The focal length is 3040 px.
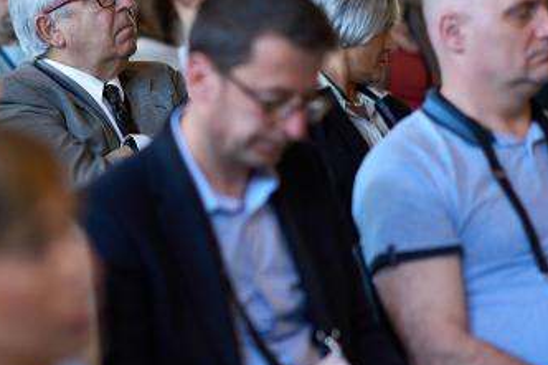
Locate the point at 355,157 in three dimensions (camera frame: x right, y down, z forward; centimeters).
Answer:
(17, -5, 649)

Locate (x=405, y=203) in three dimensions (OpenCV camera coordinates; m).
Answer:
(0.22, 0.04, 5.13)

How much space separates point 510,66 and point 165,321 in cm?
115

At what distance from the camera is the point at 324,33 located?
4.55m

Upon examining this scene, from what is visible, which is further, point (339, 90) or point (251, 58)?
point (339, 90)

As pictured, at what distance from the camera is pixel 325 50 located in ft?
15.0

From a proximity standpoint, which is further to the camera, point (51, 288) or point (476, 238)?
point (476, 238)

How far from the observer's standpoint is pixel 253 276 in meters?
4.65

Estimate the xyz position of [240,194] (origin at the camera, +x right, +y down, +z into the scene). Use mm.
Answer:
(-52, 18, 4687)

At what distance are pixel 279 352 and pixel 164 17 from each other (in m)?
4.04

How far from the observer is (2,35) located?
345 inches

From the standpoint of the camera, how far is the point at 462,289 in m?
5.15

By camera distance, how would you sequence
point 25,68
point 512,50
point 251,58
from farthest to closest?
point 25,68 > point 512,50 > point 251,58

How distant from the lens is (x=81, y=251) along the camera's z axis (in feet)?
10.1

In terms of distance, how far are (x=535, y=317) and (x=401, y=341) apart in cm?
23

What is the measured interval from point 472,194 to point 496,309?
204 mm

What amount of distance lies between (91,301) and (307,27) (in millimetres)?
759

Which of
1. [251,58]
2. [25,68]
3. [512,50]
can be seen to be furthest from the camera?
[25,68]

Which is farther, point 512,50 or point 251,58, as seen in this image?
point 512,50

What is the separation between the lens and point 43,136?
6475mm

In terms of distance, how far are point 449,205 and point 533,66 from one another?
348 mm

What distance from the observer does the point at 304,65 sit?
4.51 meters

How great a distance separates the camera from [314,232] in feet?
15.8
